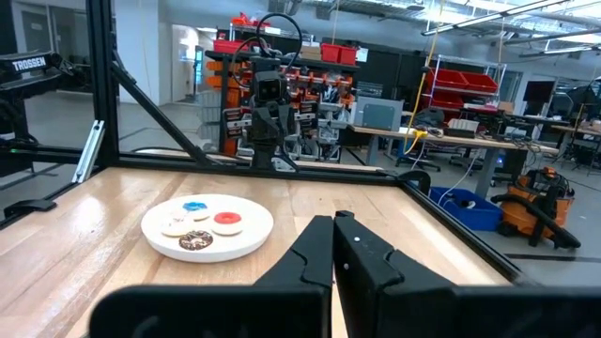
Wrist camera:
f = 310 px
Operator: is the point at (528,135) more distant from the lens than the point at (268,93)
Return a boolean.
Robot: true
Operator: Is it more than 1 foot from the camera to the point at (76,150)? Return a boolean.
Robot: true
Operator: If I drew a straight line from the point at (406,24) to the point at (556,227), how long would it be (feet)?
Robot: around 11.3 feet
